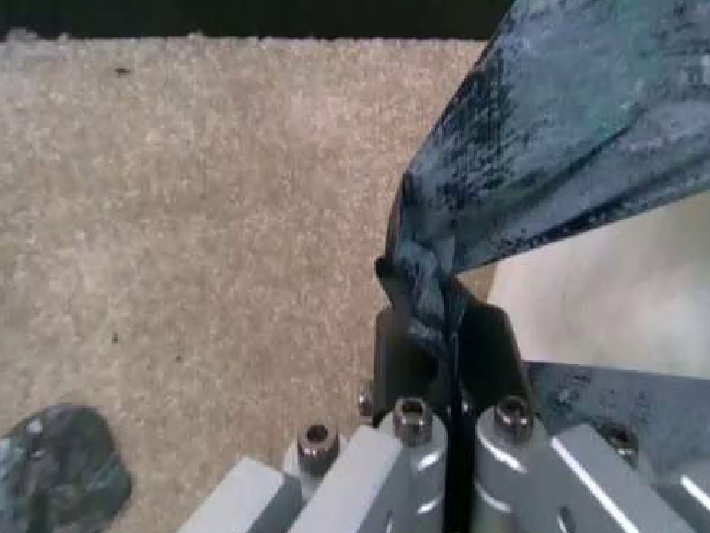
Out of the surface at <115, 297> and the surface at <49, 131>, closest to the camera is the surface at <115, 297>.
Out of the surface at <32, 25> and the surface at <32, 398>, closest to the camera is the surface at <32, 398>.
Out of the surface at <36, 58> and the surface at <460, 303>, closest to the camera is the surface at <460, 303>.
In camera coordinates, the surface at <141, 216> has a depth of 30.9 cm.
